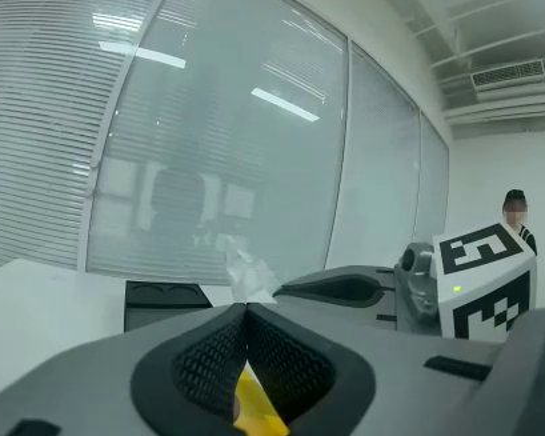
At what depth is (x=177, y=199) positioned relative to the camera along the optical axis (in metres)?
0.64

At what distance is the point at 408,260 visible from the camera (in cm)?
14.5

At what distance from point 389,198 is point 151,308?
1514 mm

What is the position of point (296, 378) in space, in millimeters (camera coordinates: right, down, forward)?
(12, 66, 73)

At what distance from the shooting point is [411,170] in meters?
1.54

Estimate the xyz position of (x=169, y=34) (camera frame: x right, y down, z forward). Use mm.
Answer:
(-363, -708, 530)

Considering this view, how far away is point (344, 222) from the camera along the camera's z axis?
1101 mm

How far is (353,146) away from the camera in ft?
3.60

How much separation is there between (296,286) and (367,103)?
4.580ft

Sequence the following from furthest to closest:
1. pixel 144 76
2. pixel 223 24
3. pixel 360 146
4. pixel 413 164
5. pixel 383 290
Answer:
pixel 413 164
pixel 360 146
pixel 223 24
pixel 144 76
pixel 383 290

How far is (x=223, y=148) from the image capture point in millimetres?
704

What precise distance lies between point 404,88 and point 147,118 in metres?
1.97

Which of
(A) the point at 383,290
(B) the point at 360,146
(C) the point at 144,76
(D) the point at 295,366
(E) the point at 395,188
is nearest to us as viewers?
(D) the point at 295,366

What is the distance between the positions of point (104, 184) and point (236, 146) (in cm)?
49.1

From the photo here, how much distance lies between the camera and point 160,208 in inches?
24.14

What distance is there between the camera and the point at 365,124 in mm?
1155

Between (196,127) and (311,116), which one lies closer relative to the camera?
(196,127)

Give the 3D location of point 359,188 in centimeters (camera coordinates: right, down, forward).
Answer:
(50.8, -16.7, 115.0)

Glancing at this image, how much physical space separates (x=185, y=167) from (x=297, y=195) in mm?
497

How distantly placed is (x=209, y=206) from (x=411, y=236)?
1.73m

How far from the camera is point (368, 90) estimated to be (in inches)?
45.99

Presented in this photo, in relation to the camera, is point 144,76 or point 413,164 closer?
point 144,76

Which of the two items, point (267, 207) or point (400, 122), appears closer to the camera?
point (267, 207)
